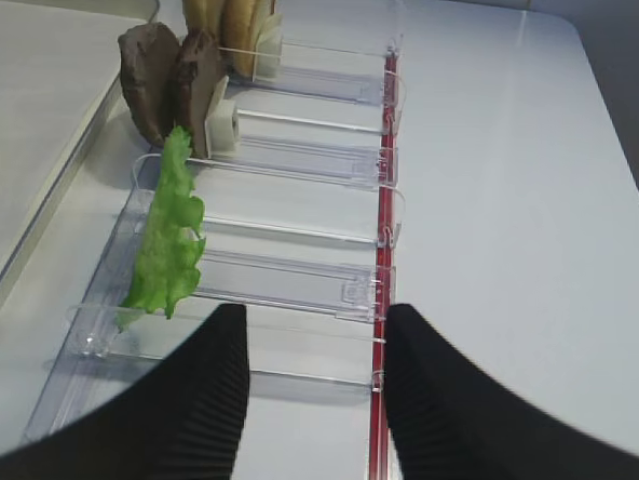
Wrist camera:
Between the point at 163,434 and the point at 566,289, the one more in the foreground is the point at 163,434.
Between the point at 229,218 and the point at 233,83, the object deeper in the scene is the point at 233,83.
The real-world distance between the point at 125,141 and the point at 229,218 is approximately 11.3 cm.
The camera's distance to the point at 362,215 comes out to 38.3 cm.
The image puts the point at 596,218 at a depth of 40.2 cm.
